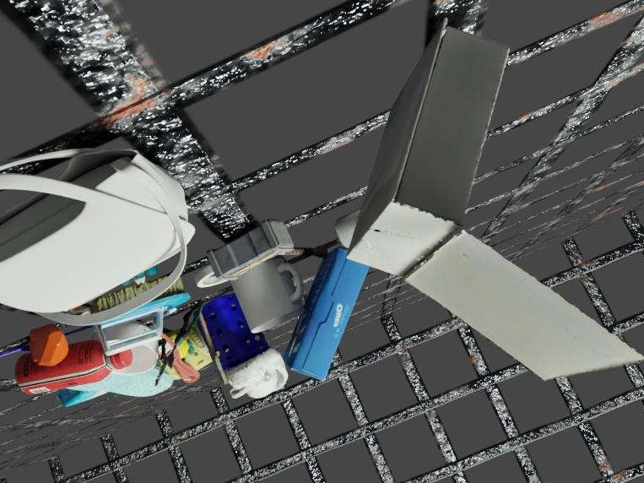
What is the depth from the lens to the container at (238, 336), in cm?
135.1
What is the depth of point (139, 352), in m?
1.154
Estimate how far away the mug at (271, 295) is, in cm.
121.4
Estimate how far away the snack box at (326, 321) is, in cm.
122.8
